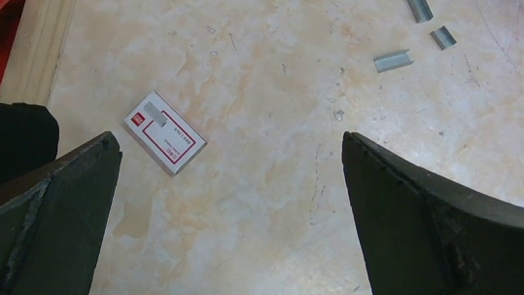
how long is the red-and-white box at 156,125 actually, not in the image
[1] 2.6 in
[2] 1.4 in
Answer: [1]
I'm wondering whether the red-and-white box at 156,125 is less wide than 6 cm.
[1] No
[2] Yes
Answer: [2]
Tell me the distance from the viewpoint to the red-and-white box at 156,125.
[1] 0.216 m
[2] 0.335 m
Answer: [2]
